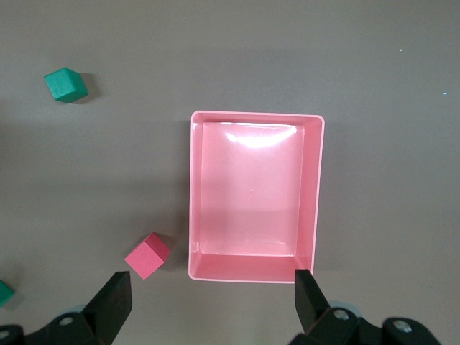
Q1. Is the pink bin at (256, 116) at a distance of less than 490 mm from the tips of the gripper fingers?
Options: No | Yes
A1. Yes

